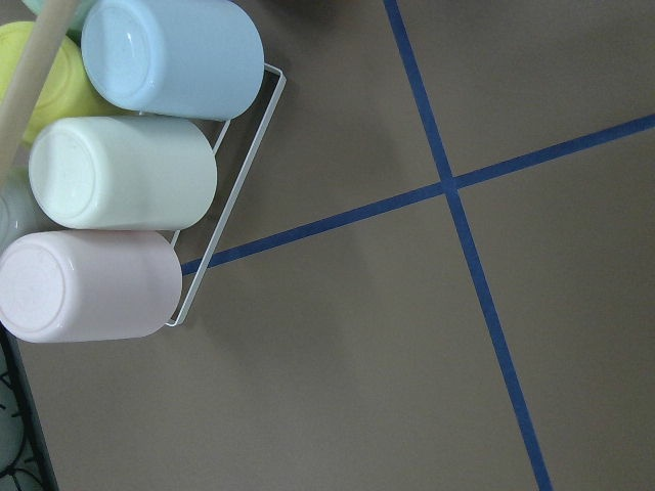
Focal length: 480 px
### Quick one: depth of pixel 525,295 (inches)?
14.5

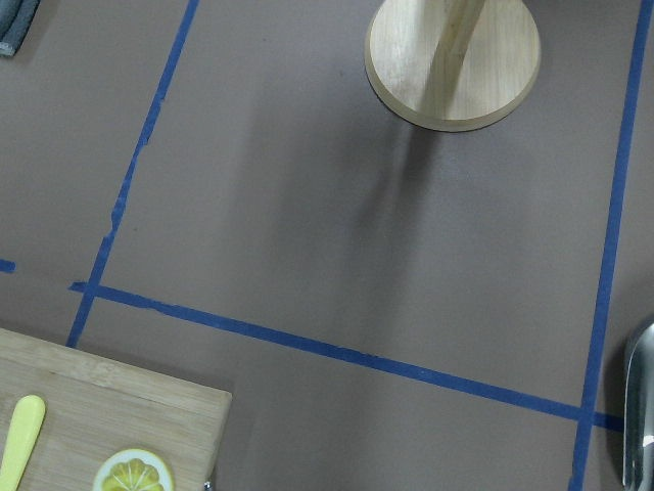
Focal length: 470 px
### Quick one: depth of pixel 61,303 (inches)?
15.4

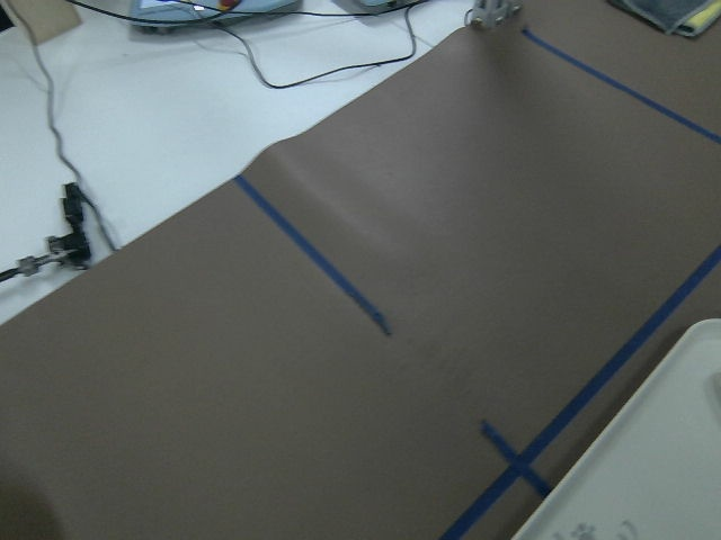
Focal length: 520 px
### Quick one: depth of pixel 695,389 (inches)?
15.9

